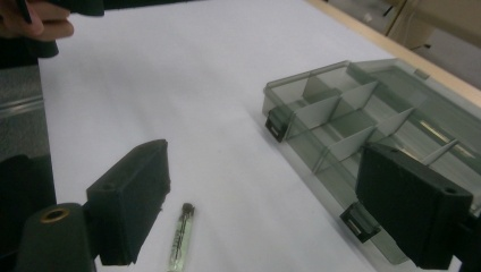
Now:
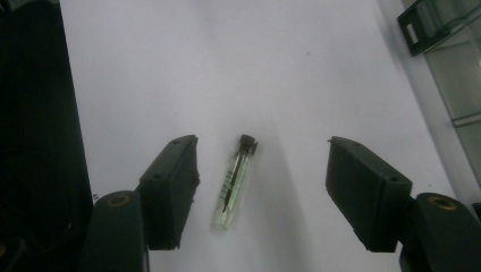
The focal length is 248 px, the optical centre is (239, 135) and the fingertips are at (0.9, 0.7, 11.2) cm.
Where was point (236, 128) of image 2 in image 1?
[179, 200]
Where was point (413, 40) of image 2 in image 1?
[276, 134]
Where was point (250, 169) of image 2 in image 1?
[192, 227]
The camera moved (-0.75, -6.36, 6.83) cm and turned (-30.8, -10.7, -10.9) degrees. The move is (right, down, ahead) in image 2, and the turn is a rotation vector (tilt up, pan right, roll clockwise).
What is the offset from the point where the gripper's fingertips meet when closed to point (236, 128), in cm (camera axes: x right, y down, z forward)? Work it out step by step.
In image 1: (179, 200)
Lens distortion: small
Corrected for the turn = (179, 200) rotated by (30.8, 10.7, 10.9) degrees = (229, 56)
Disparity in y = 56 − 128 = -72 px
Pixels from centre = 56 − 135 = -79 px
Depth = (focal length × move down − pixels from centre × move ahead) ÷ disparity = (248 × (-6.36) − (-79) × 6.83) ÷ (-72) = (-1577.28 − (-539.57)) ÷ (-72) = -1037.71 ÷ (-72) = 14.4 cm
Right of the camera = (x − centre x) × depth ÷ focal length = (236 − 239) × 14.4 ÷ 248 = -0.2 cm
Down from the camera = (y − centre y) × depth ÷ focal length = (128 − 135) × 14.4 ÷ 248 = -0.4 cm
Offset = (right, down, depth) − fingertips = (-0.2, -0.4, 14.4) − (0.9, 0.7, 11.2) = (-1.1, -1.1, 3.2) cm
Between the fingers? no
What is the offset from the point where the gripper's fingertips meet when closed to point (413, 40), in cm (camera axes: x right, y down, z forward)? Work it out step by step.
In image 1: (276, 134)
Lens distortion: small
Corrected for the turn = (276, 134) rotated by (30.8, 10.7, 10.9) degrees = (351, -3)
Disparity in x = 351 − 413 = -62 px
Pixels from centre = 351 − 239 = 112 px
Depth = (focal length × move right − pixels from centre × move ahead) ÷ disparity = (248 × (-0.75) − 112 × 6.83) ÷ (-62) = (-186 − 764.96) ÷ (-62) = -950.96 ÷ (-62) = 15.3 cm
Right of the camera ≈ 10.9 cm
Down from the camera ≈ -6.0 cm
Offset = (right, down, depth) − fingertips = (10.9, -6.0, 15.3) − (0.9, 0.7, 11.2) = (10.0, -6.7, 4.1) cm
Between the fingers? no
